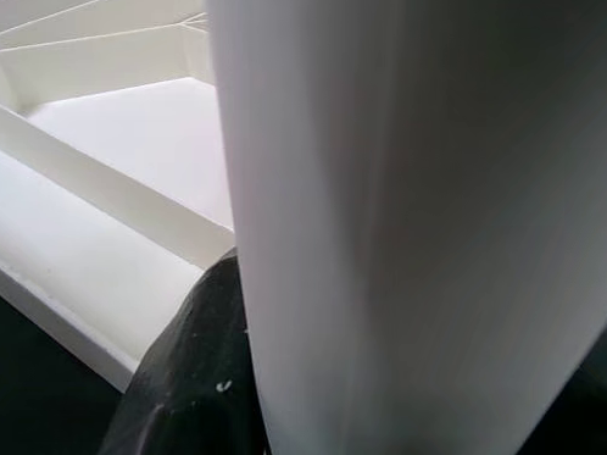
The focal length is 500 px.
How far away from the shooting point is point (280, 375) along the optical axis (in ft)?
0.200

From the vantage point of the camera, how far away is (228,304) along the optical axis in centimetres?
6.7

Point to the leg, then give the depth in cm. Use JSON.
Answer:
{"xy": [429, 194], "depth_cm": 5.0}

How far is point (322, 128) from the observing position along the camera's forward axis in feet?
0.165

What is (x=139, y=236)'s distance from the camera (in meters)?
0.176

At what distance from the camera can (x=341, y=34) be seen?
44 millimetres

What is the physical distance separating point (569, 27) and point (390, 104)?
0.016 meters

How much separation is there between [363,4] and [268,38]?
0.036 ft

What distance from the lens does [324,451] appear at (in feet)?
0.202

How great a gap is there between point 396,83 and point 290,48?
1.1cm

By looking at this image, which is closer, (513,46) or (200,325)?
(513,46)

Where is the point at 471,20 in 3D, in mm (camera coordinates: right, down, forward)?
(14, -17, 40)

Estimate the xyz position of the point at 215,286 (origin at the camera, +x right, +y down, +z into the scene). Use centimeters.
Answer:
(-1.2, 0.8, 7.0)

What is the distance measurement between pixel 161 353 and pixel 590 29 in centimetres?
5.8

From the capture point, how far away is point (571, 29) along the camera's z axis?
0.129ft

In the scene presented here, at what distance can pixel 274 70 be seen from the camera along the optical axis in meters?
0.050
